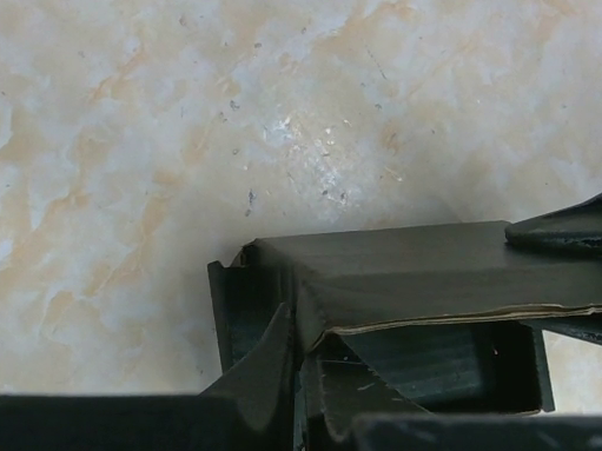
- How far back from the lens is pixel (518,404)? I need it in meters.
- ~0.225 m.
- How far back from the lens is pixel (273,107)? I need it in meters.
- ~0.222 m.
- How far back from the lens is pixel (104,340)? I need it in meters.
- ~0.200 m.
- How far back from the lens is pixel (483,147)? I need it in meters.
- ~0.255 m.
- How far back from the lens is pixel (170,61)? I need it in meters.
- ~0.209 m.
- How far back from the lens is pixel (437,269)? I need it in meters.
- ~0.138 m.
